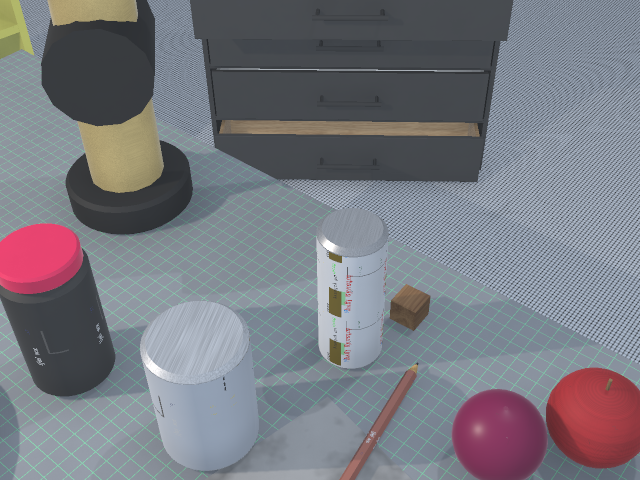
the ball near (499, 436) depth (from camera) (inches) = 21.4
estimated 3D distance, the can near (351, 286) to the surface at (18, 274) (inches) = 9.2
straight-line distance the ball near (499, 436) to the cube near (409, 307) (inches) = 6.4
